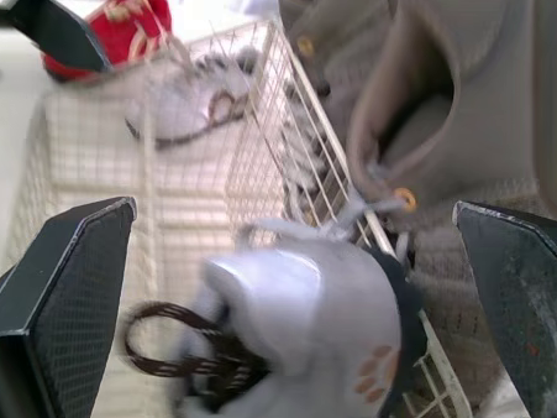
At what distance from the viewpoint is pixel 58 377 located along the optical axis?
0.07 metres

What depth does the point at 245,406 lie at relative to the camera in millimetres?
140

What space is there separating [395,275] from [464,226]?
0.05 m

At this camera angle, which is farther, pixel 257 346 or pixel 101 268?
pixel 257 346

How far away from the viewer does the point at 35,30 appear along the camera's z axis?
10.00 inches

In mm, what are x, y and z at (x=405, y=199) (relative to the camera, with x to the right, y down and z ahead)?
(42, -3, 162)

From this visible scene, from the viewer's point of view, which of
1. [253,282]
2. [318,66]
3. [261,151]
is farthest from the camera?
[261,151]

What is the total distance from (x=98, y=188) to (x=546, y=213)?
306mm

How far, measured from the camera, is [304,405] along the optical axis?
0.14 meters

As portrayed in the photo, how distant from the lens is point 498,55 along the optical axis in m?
0.12

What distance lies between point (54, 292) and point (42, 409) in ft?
0.05

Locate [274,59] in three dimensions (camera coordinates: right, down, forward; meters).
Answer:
(-0.003, -0.098, 0.319)

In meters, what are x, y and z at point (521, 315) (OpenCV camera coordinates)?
(0.040, 0.018, 0.081)

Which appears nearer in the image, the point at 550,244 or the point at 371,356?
the point at 550,244

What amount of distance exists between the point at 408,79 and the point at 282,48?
0.13m

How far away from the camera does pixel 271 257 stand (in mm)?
130

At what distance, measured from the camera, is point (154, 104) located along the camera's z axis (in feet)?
1.07

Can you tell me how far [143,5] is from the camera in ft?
1.66

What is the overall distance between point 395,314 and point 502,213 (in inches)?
2.40

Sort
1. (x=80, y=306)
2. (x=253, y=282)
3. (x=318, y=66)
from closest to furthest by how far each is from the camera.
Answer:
(x=80, y=306)
(x=253, y=282)
(x=318, y=66)

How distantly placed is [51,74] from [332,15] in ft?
1.16

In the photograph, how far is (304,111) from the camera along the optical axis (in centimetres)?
25.0

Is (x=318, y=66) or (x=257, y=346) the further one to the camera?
(x=318, y=66)
